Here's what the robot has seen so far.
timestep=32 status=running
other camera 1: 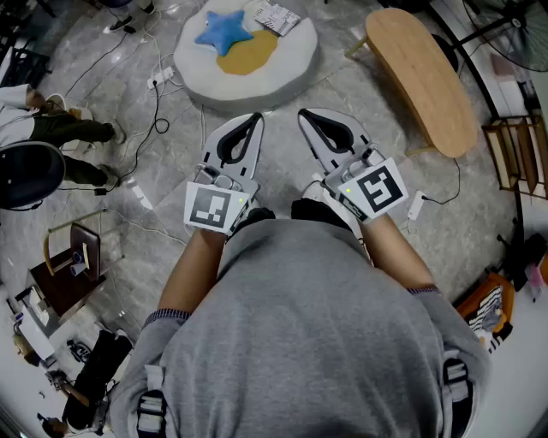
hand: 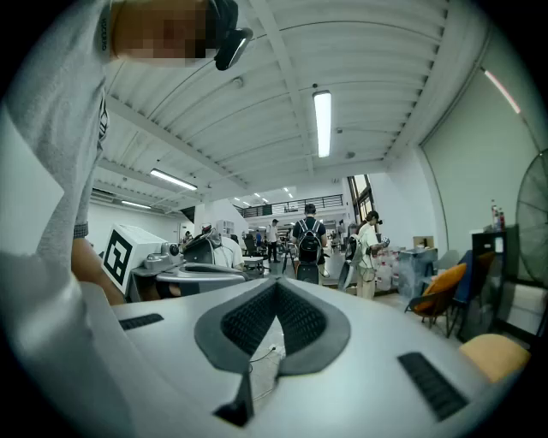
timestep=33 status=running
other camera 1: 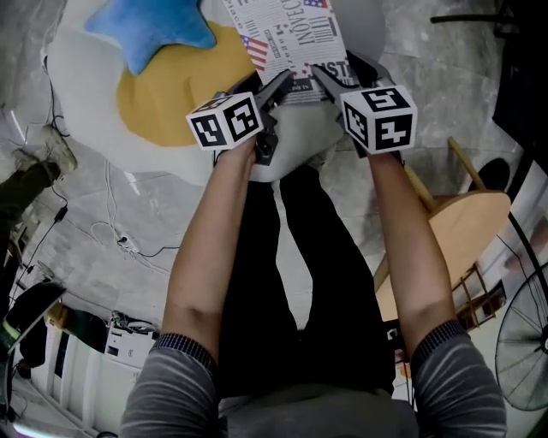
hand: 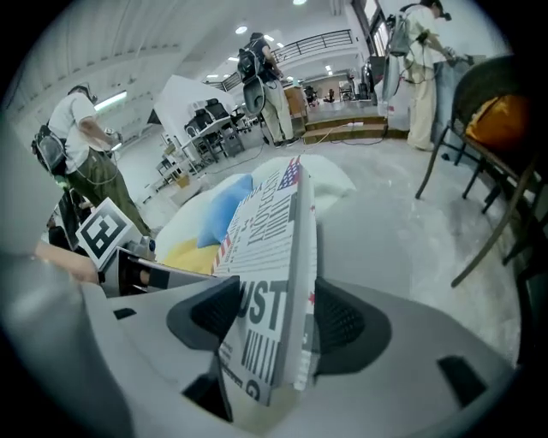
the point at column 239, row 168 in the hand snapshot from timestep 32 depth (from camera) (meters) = 2.7
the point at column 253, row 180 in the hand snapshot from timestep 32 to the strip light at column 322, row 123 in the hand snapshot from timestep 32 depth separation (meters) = 2.0
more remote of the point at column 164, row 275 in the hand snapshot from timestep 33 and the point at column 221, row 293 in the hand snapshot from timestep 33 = point at column 164, row 275 in the hand snapshot from timestep 33
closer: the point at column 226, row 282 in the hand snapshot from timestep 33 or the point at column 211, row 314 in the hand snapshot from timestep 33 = point at column 211, row 314 in the hand snapshot from timestep 33
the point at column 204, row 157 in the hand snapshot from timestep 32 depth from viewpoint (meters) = 2.1
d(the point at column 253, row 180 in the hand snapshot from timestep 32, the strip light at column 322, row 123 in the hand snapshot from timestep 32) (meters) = 2.3
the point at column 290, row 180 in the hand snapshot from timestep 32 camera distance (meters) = 3.1
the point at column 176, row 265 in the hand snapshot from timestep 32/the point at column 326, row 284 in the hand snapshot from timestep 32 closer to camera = point at column 176, row 265 in the hand snapshot from timestep 32
